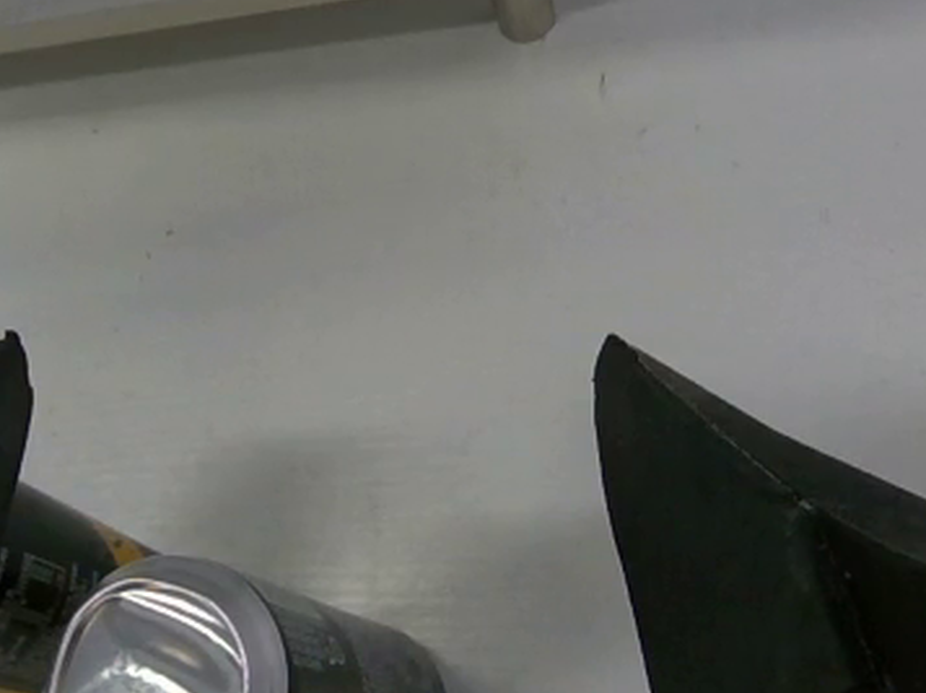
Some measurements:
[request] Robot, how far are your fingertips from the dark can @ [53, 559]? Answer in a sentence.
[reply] Measured at the fingertips, my distance to the dark can @ [53, 559] is 15.4 cm.
